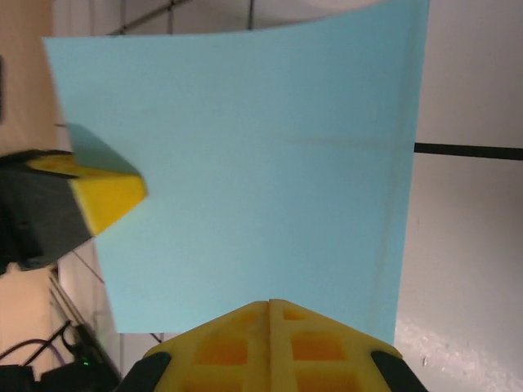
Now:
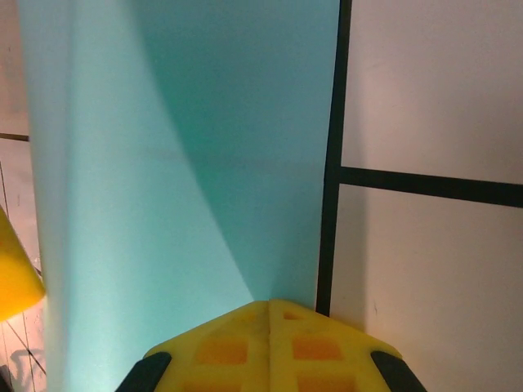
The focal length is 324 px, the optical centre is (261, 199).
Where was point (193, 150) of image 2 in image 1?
[303, 135]
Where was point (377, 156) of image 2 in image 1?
[425, 135]
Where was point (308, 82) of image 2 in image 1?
[387, 95]
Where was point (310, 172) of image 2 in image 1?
[384, 146]
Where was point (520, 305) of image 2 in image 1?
[498, 210]
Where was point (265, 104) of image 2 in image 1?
[358, 107]
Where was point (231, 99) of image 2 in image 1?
[335, 103]
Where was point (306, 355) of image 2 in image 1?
on the gripper
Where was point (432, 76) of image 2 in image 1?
[457, 92]
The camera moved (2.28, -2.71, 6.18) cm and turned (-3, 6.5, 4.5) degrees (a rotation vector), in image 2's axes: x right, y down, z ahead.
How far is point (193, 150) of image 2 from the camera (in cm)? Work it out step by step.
In image 1: (303, 135)
Lens distortion: small
Without the rotation = (303, 135) rotated by (3, -6.5, -4.5) degrees = (260, 116)
Parallax in x = 260 − 193 = 67 px
Pixels from centre = 260 − 261 = -1 px
Depth = (focal length × move right − pixels from centre × move ahead) ÷ parallax = (324 × 2.28 − (-1) × 6.18) ÷ 67 = (738.72 − (-6.18)) ÷ 67 = 744.9 ÷ 67 = 11.1 cm
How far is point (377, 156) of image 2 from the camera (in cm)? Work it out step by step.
In image 1: (425, 135)
Lens distortion: small
Without the rotation = (425, 135) rotated by (3, -6.5, -4.5) degrees = (377, 110)
Parallax in y = 110 − 156 = -46 px
Pixels from centre = 110 − 199 = -89 px
Depth = (focal length × move down − pixels from centre × move ahead) ÷ parallax = (324 × (-2.71) − (-89) × 6.18) ÷ (-46) = (-878.04 − (-550.02)) ÷ (-46) = -328.02 ÷ (-46) = 7.1 cm
